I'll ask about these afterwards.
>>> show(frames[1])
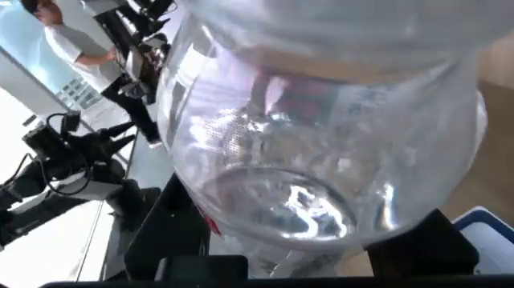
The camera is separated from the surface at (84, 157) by 640 millimetres.
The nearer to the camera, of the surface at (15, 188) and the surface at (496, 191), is the surface at (496, 191).
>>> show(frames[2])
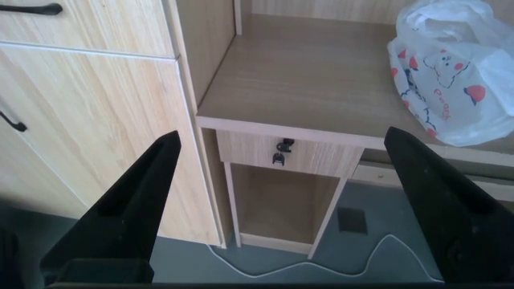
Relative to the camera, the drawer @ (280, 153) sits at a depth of 520 millimetres.
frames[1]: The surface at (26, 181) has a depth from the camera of 599 millimetres.
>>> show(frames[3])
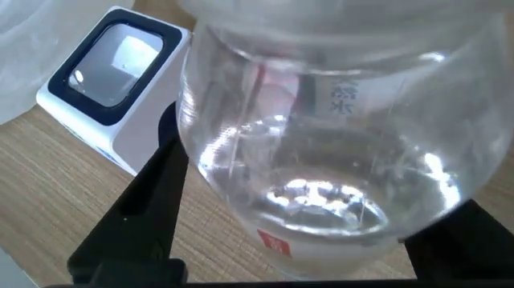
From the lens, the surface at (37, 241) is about 197 millimetres away.
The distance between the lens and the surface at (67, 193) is 211 millimetres.
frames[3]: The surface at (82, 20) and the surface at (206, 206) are 244 millimetres apart.
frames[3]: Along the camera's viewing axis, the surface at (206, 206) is 194 millimetres out.
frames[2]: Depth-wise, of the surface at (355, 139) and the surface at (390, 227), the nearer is the surface at (355, 139).
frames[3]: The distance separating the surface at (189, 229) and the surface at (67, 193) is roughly 109 millimetres.
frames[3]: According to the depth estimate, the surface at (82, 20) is 277 millimetres from the camera.
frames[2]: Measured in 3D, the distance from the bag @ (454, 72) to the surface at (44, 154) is 878 millimetres.
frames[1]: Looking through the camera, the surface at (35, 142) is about 587 millimetres away.
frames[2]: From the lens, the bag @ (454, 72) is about 403 millimetres away.
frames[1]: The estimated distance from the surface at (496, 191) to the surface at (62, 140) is 854 millimetres.
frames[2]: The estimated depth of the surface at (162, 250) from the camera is 986 millimetres.
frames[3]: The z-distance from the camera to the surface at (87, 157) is 223 millimetres.
